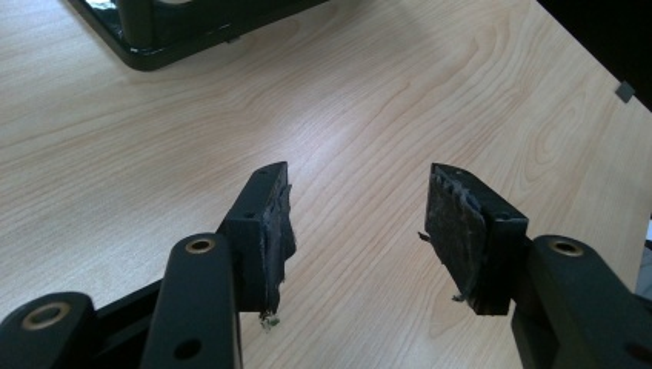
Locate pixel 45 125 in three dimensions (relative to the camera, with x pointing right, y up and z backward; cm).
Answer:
(-13.9, 2.9, -16.4)

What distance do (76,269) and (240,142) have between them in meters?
0.102

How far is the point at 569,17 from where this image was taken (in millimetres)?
679

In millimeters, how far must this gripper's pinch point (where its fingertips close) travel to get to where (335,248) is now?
90

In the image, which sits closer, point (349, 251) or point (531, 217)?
point (349, 251)

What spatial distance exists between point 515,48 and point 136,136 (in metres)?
0.400

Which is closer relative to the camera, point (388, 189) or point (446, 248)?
point (446, 248)

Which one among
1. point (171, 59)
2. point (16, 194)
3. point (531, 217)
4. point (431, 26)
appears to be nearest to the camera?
point (16, 194)

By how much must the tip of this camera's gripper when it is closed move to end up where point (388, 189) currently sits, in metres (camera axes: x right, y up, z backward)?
(0.032, -0.002, -0.114)

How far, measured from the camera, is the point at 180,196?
6.84 inches

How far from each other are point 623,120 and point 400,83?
1.086 ft

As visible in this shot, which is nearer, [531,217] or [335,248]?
[335,248]

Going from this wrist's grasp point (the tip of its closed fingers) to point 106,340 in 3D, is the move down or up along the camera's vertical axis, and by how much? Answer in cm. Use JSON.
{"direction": "down", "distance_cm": 2.7}

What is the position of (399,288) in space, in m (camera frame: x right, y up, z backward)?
(0.043, -0.062, -0.199)

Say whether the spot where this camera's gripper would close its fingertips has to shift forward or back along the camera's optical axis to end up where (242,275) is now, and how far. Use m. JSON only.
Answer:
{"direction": "back", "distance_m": 0.035}

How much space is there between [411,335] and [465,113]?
0.646 ft

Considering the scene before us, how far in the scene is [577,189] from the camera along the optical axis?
1.016 feet

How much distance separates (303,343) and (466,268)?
11.2 centimetres

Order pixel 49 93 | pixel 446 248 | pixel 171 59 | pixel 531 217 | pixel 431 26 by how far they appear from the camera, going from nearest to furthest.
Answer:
pixel 446 248 < pixel 49 93 < pixel 171 59 < pixel 531 217 < pixel 431 26

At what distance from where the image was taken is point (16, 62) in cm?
17.1

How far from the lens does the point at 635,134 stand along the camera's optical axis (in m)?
0.404

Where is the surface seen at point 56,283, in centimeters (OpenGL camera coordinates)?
(-11.4, -4.2, -14.0)

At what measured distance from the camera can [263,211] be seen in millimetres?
77

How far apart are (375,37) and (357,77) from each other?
0.189ft

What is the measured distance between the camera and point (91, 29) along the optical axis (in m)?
0.194

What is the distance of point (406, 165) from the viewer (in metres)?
0.242

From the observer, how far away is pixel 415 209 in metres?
0.228
